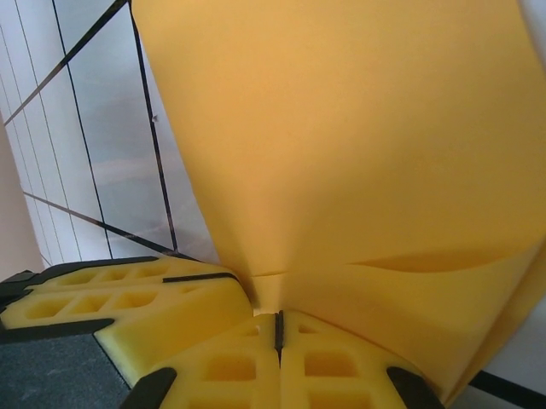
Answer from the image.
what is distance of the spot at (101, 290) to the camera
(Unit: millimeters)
98mm.
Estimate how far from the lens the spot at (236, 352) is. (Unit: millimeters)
70mm.
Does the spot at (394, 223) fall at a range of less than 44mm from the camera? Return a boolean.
False
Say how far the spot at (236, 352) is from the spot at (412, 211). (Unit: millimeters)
45mm.
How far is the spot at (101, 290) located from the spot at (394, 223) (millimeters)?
84mm.
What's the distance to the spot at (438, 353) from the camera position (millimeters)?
62mm.
